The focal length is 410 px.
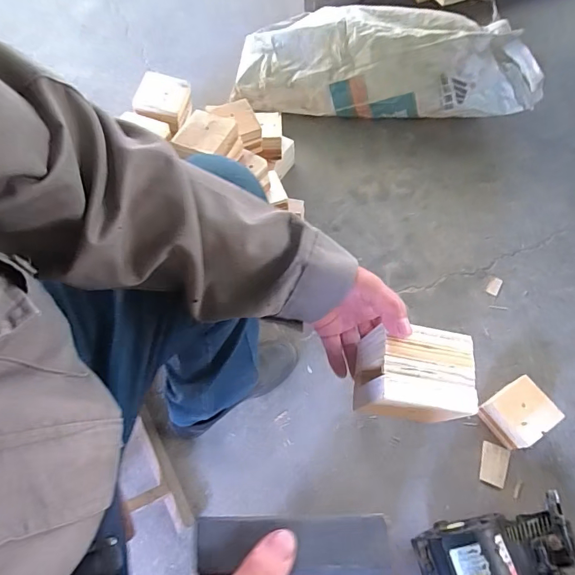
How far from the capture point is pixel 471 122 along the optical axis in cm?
121.0

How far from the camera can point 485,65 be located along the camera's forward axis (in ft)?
3.658

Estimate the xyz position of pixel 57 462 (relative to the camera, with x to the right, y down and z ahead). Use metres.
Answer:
(-0.144, 0.109, 0.257)

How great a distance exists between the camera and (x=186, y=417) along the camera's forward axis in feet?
2.291

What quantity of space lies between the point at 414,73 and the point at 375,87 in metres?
0.107

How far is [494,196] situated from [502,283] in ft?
0.910

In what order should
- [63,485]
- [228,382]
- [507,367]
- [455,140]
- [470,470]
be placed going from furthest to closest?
[455,140] > [507,367] > [470,470] > [228,382] > [63,485]

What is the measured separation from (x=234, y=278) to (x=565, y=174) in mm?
1142

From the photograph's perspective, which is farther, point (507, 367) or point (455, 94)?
point (455, 94)

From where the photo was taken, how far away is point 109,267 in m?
0.344

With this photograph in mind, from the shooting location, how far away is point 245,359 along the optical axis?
2.226 ft

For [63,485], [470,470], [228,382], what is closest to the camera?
[63,485]

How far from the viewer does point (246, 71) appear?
1.240 metres

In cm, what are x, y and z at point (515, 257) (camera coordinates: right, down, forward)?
(54.4, -7.1, 98.2)

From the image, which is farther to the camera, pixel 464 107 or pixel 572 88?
pixel 572 88

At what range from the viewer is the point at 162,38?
1375 millimetres

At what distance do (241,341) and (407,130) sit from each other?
88.1cm

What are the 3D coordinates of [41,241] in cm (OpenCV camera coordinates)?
(-20.4, -3.8, 34.1)

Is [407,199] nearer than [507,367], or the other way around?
[507,367]

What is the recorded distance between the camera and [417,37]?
112.9cm

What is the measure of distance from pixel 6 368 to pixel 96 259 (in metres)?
0.109

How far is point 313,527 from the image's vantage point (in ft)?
0.976

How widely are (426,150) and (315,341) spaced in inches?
26.64
